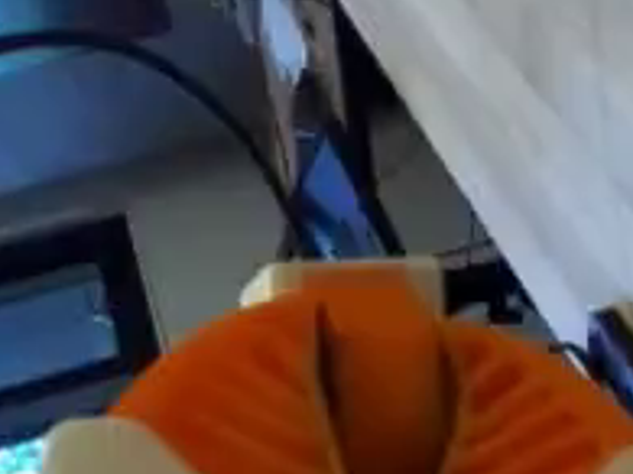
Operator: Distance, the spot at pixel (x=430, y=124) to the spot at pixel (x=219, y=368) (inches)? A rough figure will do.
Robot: About 23 inches
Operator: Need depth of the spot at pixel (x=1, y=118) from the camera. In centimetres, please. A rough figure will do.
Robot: About 358 centimetres
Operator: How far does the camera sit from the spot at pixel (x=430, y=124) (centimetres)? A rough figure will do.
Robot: About 72 centimetres
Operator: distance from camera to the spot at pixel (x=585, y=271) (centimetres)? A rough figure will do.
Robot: About 52 centimetres
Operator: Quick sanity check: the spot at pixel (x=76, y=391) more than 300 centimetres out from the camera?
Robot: Yes
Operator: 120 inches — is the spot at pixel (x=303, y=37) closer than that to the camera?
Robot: Yes
